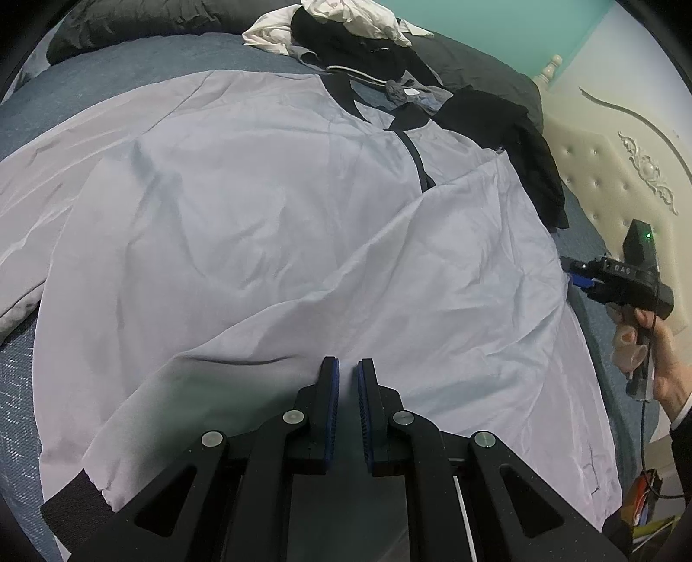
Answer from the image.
Find the distance between the point at <182, 399> and the camera.
(A) 10.8 centimeters (B) 7.6 centimeters (C) 5.3 centimeters (D) 3.8 centimeters
(B)
Taking 7 centimeters as the threshold, is the point at <144, 153> beyond it from the camera?
(A) No (B) Yes
(B)
What's the distance from my viewpoint to the point at <551, 260>?
(A) 14.4 centimeters (B) 24.9 centimeters (C) 43.2 centimeters (D) 8.3 centimeters
(B)
Check if the point at <289, 412> is closer to camera than the point at <453, 122>.
(A) Yes (B) No
(A)
From where the camera is, is the point at <474, 455> the more distant one compared to the point at <409, 195>?
(A) No (B) Yes
(A)
